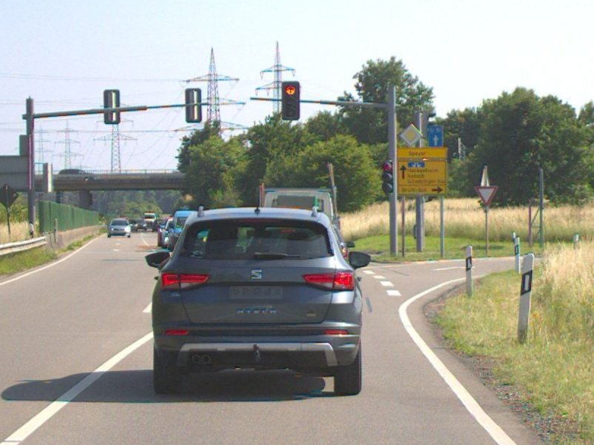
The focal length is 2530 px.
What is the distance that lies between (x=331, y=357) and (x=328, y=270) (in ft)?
2.33

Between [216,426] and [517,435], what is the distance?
2.17m

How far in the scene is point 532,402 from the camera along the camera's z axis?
68.5ft

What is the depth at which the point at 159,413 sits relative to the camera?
19494 millimetres

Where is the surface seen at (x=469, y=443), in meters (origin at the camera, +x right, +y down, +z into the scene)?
(1.16, 1.48, 17.03)

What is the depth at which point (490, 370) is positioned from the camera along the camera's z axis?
25.3 m

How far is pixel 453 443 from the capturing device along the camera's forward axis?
55.9 feet

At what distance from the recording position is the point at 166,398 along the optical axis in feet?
68.9

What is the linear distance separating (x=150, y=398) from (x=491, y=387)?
329 cm

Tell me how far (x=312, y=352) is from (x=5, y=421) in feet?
9.78

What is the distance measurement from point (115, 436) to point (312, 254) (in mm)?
3755

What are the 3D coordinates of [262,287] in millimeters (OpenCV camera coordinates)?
(-282, 527, 20683)

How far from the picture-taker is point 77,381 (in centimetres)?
2316

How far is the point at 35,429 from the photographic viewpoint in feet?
58.2

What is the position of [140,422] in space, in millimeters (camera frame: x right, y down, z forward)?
(-1162, 1473, 18720)

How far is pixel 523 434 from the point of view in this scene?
1774 cm

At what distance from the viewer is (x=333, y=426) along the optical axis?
1824cm
